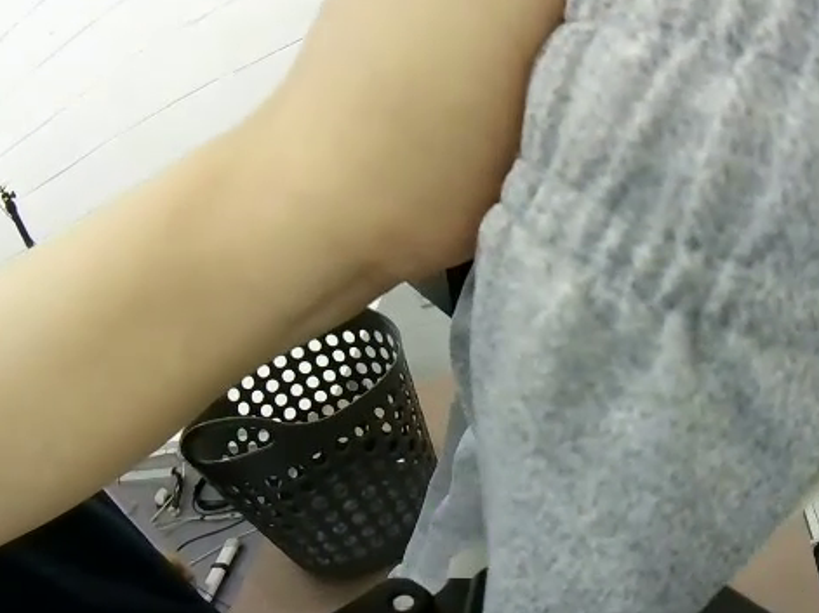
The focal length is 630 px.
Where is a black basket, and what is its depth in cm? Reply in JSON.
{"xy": [315, 447], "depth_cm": 50.7}
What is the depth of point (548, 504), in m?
0.069
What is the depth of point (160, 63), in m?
1.728
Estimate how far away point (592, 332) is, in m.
0.065
